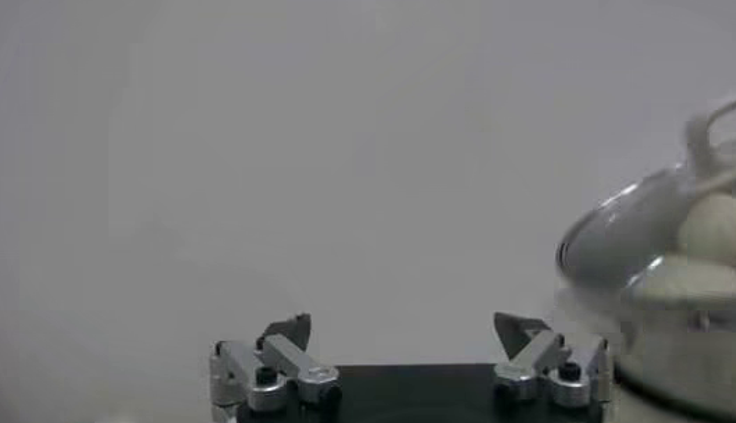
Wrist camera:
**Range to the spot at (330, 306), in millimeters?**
647 millimeters.

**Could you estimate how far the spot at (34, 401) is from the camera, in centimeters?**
67.6 centimeters.

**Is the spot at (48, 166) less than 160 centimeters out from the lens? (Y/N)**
Y.

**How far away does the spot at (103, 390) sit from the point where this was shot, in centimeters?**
66.9 centimeters.

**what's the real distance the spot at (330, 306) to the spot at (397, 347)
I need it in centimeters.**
11.0 centimeters.

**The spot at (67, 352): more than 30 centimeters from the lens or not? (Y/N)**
Y.

